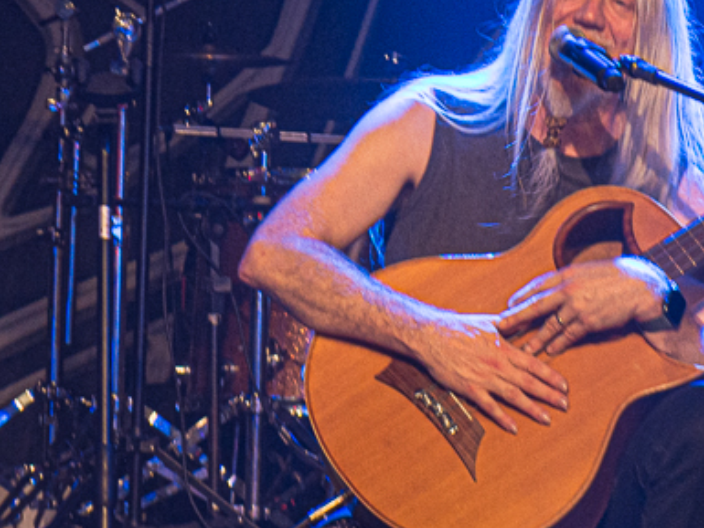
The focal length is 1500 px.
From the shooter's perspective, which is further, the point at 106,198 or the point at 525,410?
the point at 106,198

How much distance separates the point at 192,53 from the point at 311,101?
94cm

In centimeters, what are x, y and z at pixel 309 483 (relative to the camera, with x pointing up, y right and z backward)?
(-90, -17, -618)

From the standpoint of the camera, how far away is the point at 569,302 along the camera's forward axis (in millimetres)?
3690

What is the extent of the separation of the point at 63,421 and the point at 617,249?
114 inches

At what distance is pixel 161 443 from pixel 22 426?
4.37 ft

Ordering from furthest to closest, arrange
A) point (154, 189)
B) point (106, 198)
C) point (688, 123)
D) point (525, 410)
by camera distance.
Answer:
point (154, 189) > point (106, 198) > point (688, 123) > point (525, 410)

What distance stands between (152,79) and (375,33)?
98.4 inches

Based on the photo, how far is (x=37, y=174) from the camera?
7318 millimetres

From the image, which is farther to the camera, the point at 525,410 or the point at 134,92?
the point at 134,92

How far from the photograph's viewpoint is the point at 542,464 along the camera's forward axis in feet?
12.0

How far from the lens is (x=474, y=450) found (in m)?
3.70

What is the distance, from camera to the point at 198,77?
24.2ft

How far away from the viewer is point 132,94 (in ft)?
19.8

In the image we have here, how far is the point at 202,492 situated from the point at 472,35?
298 cm

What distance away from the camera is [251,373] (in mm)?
6296

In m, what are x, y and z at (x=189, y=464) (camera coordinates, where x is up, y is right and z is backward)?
(-0.82, -0.66, -6.19)

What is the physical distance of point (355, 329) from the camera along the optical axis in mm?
3791

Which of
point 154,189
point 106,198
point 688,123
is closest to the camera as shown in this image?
point 688,123

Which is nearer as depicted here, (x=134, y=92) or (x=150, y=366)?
(x=134, y=92)

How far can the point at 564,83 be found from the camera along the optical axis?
421 cm

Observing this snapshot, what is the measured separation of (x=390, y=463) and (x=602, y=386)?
56 cm

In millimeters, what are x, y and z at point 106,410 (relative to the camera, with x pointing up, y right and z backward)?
(-442, -739, -4583)
